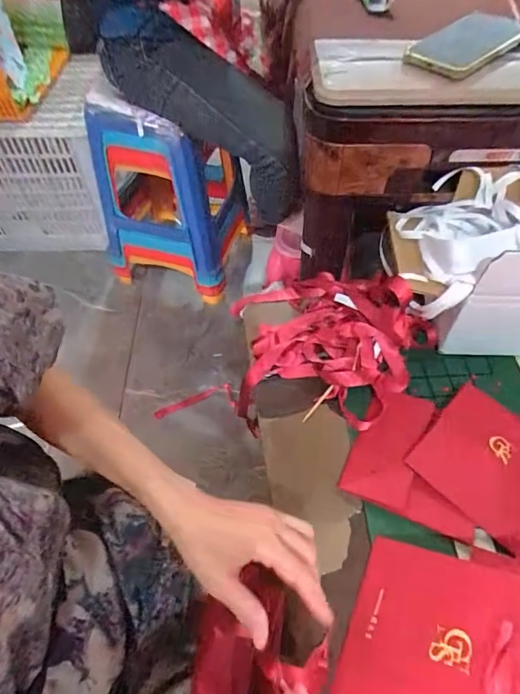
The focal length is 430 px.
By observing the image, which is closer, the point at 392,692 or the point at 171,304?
the point at 392,692

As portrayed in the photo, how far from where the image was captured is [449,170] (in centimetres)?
50.7

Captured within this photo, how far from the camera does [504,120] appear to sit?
46.7 cm

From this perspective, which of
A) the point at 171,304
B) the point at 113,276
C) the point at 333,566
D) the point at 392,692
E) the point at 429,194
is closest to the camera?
the point at 392,692

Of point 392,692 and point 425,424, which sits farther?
point 425,424

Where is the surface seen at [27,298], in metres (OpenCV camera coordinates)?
(-0.212, -0.044, 0.390)

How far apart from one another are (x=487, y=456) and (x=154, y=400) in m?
0.853

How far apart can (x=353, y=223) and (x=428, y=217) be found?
0.611 m

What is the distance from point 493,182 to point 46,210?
127.0 centimetres

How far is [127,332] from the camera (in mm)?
1279

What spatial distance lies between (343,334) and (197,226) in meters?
0.723

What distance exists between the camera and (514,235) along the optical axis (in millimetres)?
451

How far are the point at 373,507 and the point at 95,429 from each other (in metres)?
0.293

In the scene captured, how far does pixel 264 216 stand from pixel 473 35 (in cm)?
79.9

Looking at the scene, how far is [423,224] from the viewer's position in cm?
51.9

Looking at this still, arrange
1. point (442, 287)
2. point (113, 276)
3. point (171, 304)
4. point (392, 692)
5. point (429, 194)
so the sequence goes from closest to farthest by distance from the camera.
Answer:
1. point (392, 692)
2. point (442, 287)
3. point (429, 194)
4. point (171, 304)
5. point (113, 276)

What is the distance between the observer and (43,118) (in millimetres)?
1142

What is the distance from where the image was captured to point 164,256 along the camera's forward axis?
47.48 inches

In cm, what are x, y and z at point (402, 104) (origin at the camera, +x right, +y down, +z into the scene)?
(15.1, -25.8, 45.7)

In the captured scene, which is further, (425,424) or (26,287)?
(425,424)

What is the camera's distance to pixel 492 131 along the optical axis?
47.3 cm

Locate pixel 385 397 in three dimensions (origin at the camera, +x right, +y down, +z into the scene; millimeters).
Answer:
(149, 60, 509)

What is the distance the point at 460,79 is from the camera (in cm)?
46.2
